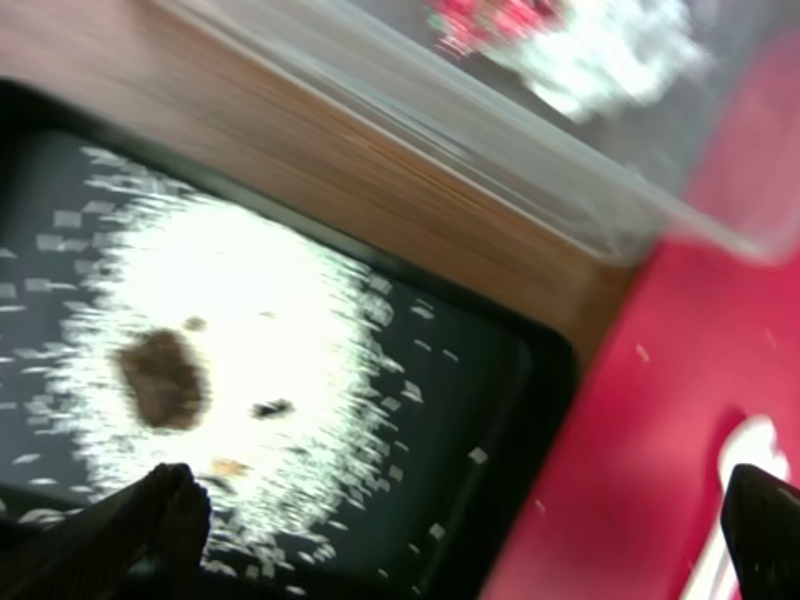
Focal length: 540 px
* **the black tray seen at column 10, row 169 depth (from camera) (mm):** 215
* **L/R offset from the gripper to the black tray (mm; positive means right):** -183
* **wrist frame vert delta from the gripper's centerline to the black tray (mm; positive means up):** 25
